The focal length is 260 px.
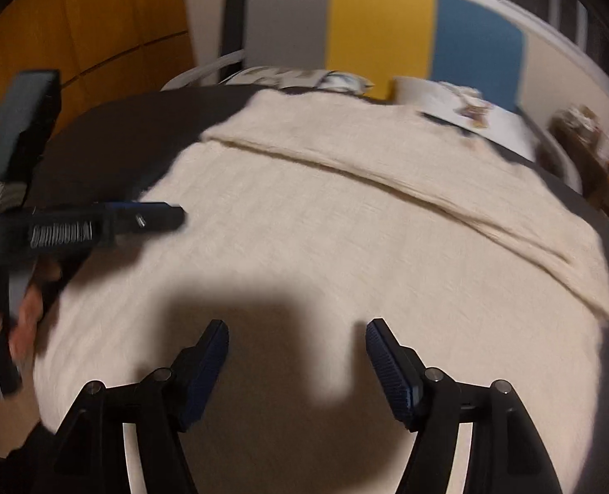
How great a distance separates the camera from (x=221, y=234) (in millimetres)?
161

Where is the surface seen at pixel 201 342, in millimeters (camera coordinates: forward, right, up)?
(90, -41, -38)

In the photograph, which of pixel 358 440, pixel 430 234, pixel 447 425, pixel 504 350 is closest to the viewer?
pixel 447 425

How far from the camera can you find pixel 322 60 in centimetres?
76.6

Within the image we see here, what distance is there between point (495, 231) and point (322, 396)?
0.578 ft

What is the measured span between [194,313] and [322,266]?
0.08m

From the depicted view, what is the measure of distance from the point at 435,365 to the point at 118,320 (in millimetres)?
183

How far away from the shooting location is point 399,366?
77 millimetres

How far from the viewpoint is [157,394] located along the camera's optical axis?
59mm

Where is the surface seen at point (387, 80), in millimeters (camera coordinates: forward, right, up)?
(737, 299, 597)

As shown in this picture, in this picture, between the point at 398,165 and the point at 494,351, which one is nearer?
the point at 494,351

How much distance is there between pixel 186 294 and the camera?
134 mm

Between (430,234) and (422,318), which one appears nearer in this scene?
(422,318)

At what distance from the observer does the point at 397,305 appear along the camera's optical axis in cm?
13.2

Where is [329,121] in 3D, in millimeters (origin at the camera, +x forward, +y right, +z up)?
(237, 26, 128)

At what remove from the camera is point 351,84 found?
687 mm

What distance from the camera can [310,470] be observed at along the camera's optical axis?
8.0 centimetres

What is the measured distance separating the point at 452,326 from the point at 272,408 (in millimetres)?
106

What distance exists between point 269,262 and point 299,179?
0.259 feet

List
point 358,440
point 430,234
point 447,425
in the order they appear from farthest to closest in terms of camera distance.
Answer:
1. point 430,234
2. point 358,440
3. point 447,425

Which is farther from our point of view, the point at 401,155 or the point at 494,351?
the point at 401,155

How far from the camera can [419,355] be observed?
4.48 inches

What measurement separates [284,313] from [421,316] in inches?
2.97
